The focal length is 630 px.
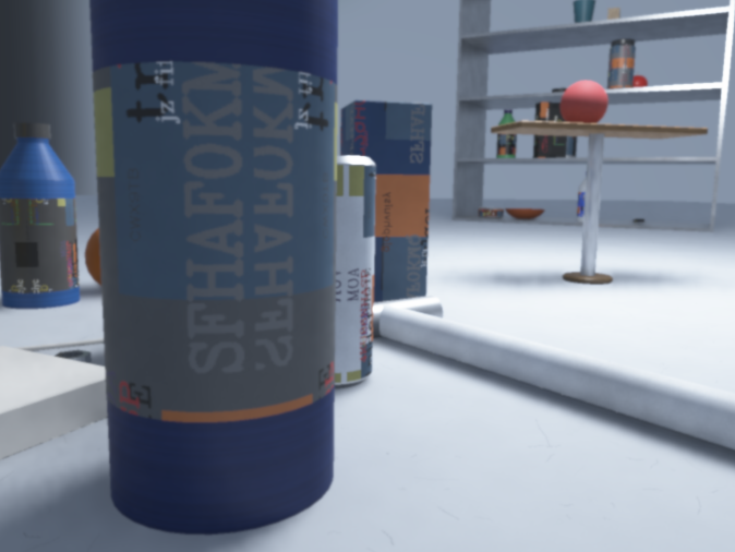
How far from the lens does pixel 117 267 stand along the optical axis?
8.25 inches

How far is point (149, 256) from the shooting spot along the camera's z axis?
0.660 feet

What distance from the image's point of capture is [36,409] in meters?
0.279

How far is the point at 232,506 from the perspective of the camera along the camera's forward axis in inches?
8.39

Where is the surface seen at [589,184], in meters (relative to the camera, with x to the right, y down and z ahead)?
(0.276, -0.113, 0.777)

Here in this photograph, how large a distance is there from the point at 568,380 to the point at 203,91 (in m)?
0.250

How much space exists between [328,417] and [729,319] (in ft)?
1.601

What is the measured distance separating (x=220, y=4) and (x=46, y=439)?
210 millimetres

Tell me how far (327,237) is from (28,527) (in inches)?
5.67

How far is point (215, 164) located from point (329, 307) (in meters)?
0.069

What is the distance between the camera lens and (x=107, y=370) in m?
0.225

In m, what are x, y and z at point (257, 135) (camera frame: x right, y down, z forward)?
(-0.035, -0.045, 0.198)

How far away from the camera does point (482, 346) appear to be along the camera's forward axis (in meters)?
0.395

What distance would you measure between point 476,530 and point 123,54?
0.645 feet

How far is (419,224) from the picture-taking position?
1.857ft

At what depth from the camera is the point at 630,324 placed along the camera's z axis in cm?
55.1

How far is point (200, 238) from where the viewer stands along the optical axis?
0.650 ft

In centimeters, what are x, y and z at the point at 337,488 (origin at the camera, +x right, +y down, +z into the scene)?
(-1.2, 8.4, 24.7)
